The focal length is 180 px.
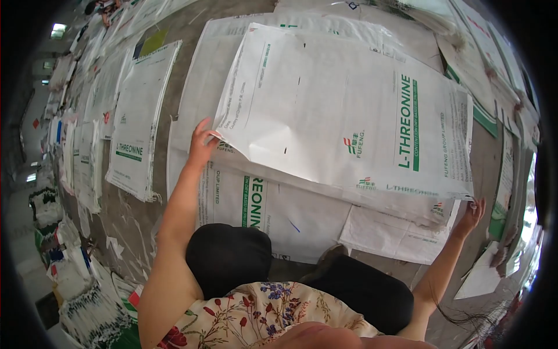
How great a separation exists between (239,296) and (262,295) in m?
0.04

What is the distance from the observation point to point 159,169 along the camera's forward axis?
75.3cm

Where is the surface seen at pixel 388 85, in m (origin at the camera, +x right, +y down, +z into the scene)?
(0.393, -0.340, 0.462)

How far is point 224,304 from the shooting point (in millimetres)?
207

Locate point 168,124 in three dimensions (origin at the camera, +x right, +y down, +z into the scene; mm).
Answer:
(-516, -283, 715)

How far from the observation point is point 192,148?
1.572 feet

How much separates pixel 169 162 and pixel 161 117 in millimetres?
246

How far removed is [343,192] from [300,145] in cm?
20.3

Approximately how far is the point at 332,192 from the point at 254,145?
287 millimetres

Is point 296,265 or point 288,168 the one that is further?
point 296,265

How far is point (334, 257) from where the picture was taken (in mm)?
589

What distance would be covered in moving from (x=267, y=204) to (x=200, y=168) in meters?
0.29

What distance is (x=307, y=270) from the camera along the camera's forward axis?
0.65 meters

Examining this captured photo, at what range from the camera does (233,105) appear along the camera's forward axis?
22.61 inches

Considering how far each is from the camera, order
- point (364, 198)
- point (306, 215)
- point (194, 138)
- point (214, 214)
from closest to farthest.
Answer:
1. point (194, 138)
2. point (364, 198)
3. point (306, 215)
4. point (214, 214)

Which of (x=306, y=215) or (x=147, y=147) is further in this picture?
(x=147, y=147)

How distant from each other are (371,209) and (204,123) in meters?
0.63

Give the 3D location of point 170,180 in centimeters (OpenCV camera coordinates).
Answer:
(-48.5, -1.5, 73.1)

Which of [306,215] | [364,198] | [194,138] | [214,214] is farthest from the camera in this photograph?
[214,214]

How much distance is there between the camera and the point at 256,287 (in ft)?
0.86

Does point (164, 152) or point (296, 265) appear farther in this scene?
point (164, 152)

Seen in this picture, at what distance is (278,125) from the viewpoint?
0.56m

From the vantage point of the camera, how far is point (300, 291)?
26.7cm
